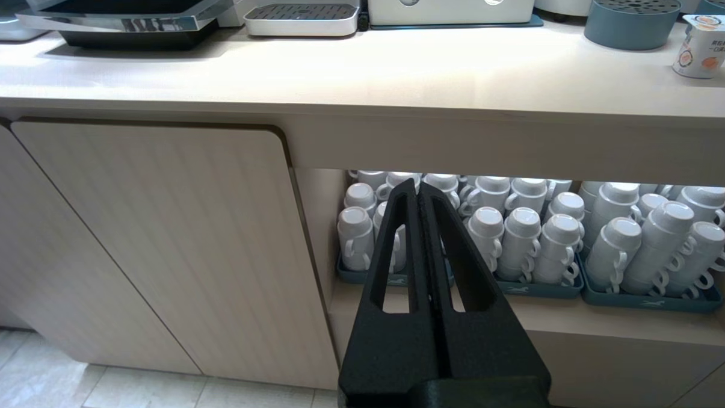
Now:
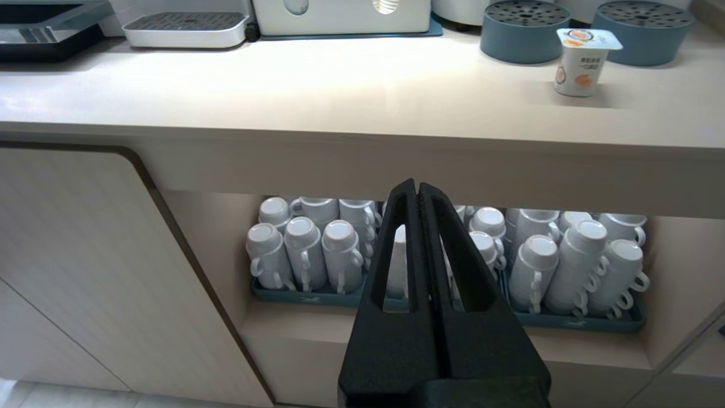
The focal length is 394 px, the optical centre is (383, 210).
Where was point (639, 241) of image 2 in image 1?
[720, 223]
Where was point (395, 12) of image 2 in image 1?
[501, 4]
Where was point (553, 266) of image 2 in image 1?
[637, 246]
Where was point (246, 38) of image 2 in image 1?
[358, 27]
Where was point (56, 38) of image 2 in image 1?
[197, 26]
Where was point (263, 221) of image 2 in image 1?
[351, 205]
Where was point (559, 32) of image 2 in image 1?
[686, 17]
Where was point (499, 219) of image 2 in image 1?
[580, 203]
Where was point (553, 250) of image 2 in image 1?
[638, 230]
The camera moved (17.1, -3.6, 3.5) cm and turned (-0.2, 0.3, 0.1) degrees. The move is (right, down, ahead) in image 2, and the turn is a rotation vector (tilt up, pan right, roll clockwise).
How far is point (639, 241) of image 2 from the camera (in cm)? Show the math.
Same point in image 1: (720, 223)
Lens distortion: small
Without the rotation = (720, 223) rotated by (0.2, -0.3, -0.1) degrees = (716, 221)
Parallax in x = 716 - 639 = 77 px
Pixels from centre = 716 - 383 = 333 px
Depth = (focal length × move right - pixels from centre × move ahead) / parallax = (394 × 17.1 - 333 × 3.5) / 77 = (6737.4 - 1165.5) / 77 = 5571.9 / 77 = 72.4 cm
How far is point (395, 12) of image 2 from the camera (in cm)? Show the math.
Same point in image 1: (501, 4)
Lens distortion: small
Without the rotation = (501, 4) rotated by (0.2, -0.3, -0.1) degrees = (499, 2)
Parallax in x = 499 - 395 = 104 px
Pixels from centre = 499 - 383 = 116 px
Depth = (focal length × move right - pixels from centre × move ahead) / parallax = (394 × 17.1 - 116 × 3.5) / 104 = (6737.4 - 406) / 104 = 6331.4 / 104 = 60.9 cm
